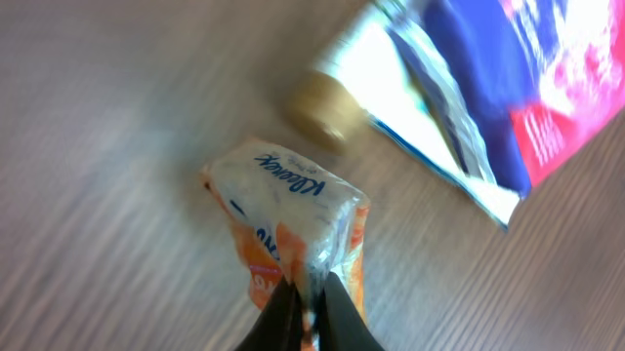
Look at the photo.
Operator: what is distance of the spot at x=560, y=173 to the camera
Answer in cm.
Robot: 29.2 cm
Operator: please estimate depth for the spot at x=562, y=63
Answer in cm.
Robot: 18.2 cm
Operator: In this image, which is closer: the spot at x=212, y=245 or the spot at x=430, y=184?
Robot: the spot at x=212, y=245
Operator: Taking 30 cm as the threshold, is the spot at x=561, y=95 beyond it from the camera?
Robot: no
